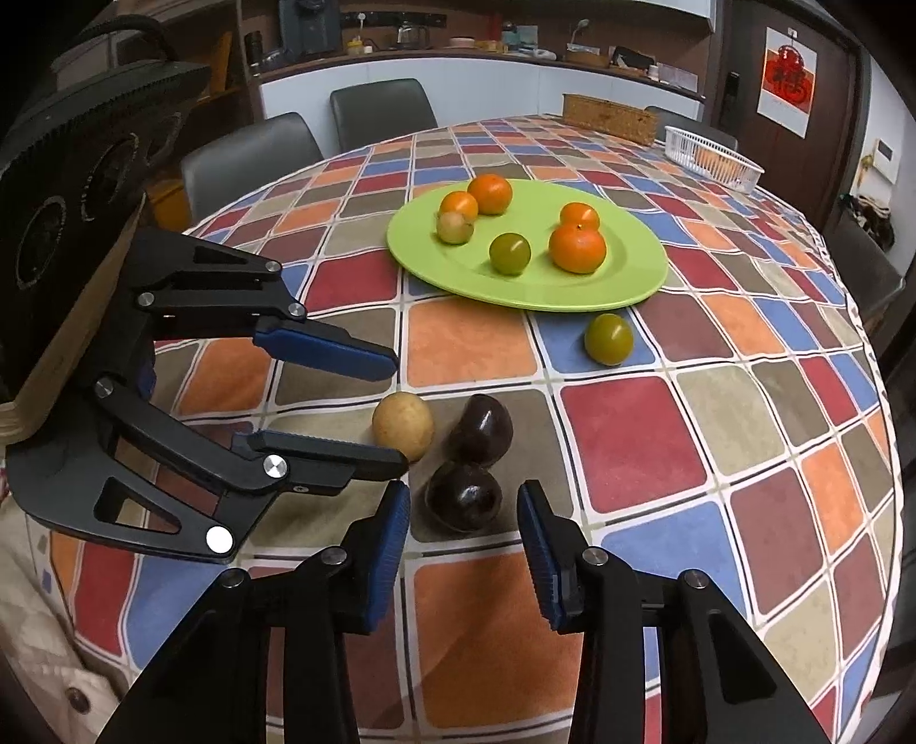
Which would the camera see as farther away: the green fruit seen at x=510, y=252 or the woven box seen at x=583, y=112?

woven box

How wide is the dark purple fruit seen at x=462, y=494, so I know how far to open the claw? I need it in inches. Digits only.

1.1

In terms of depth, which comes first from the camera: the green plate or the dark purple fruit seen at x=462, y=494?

dark purple fruit

